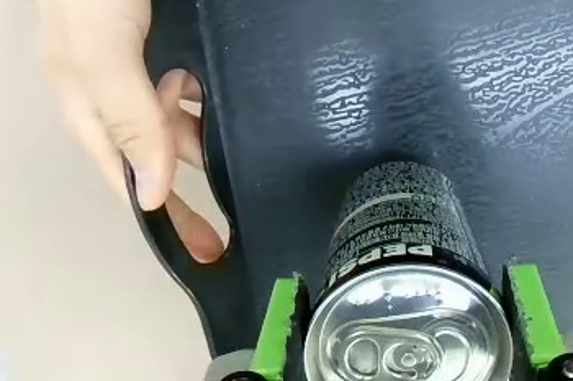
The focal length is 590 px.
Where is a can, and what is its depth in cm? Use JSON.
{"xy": [406, 344], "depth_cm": 13.1}
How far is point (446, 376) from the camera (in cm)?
13.1
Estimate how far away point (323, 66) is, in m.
0.25
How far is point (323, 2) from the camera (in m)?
0.24
